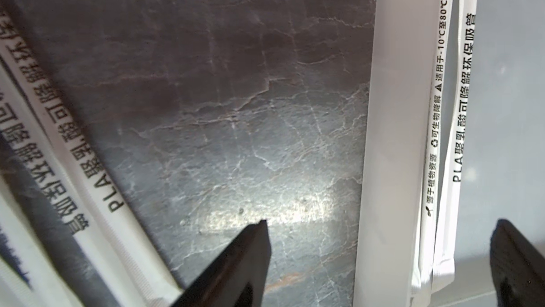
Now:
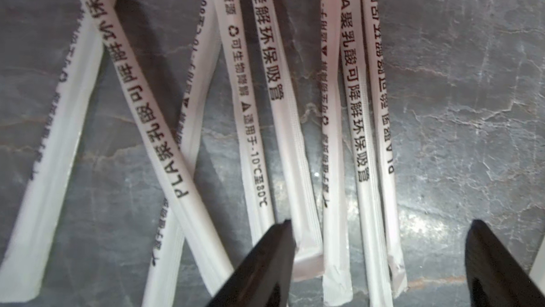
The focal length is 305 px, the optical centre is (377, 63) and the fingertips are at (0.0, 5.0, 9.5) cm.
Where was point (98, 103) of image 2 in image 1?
out of view
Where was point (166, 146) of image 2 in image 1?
out of view
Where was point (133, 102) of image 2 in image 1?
out of view
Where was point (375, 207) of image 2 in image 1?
[112, 253]
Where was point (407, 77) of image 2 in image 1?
[108, 93]
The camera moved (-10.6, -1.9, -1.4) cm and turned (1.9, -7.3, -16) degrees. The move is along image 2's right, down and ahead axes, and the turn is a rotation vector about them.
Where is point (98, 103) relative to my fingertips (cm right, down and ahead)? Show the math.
Match in image 1: out of view, so can't triangulate
Estimated depth ≈ 12.2 cm
Right of the camera = (x - centre x) × depth / focal length = (98 - 377) × 12.2 / 305 = -11.2 cm
Down from the camera = (y - centre y) × depth / focal length = (103 - 63) × 12.2 / 305 = 1.6 cm
Offset = (right, down, depth) - fingertips = (-11.2, 1.6, 12.2) - (0.0, 5.0, 9.5) = (-11.2, -3.4, 2.7) cm
Is that point where the fingertips would close? no
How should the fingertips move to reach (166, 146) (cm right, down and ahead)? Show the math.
Match in image 1: out of view, so can't triangulate
Estimated depth ≈ 11.8 cm
Right of the camera ≈ -8.2 cm
Down from the camera ≈ 3.0 cm
Offset = (right, down, depth) - fingertips = (-8.2, 3.0, 11.8) - (0.0, 5.0, 9.5) = (-8.2, -2.0, 2.3) cm
Is that point where the fingertips would close? no
